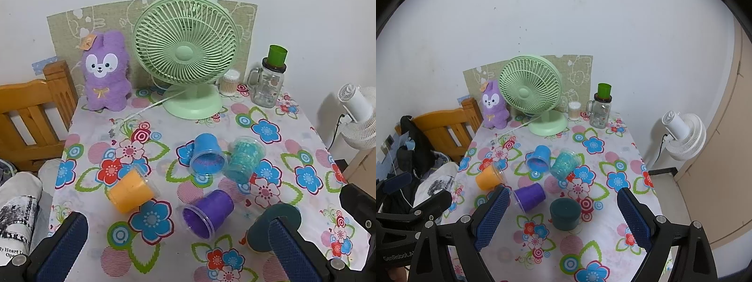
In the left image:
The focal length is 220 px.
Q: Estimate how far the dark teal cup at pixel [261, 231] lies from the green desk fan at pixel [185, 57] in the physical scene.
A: 343 mm.
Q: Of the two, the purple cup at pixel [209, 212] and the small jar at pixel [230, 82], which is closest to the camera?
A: The purple cup.
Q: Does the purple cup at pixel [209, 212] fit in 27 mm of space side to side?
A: No.
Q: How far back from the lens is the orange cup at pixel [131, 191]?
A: 376 mm.
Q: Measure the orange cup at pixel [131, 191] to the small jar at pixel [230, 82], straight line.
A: 436 mm.
